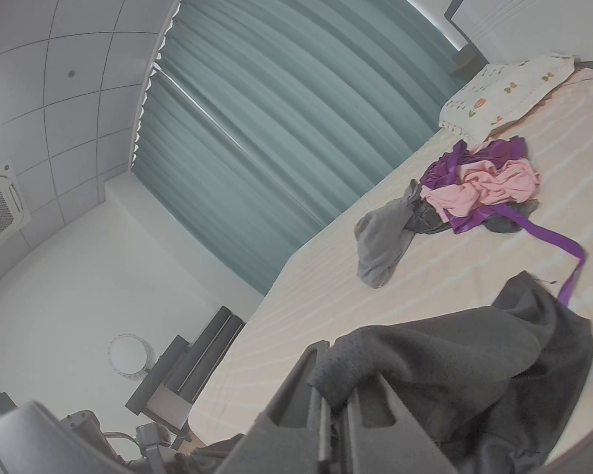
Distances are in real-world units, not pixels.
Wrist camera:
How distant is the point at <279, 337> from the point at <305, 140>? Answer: 143.6 centimetres
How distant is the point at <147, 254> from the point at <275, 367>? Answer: 299.0 centimetres
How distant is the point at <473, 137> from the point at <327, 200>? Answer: 138.7 centimetres
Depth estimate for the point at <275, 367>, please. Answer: 62.3 centimetres
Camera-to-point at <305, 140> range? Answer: 163.3 centimetres
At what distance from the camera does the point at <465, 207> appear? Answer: 34.5 centimetres
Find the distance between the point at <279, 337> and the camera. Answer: 77.5 centimetres
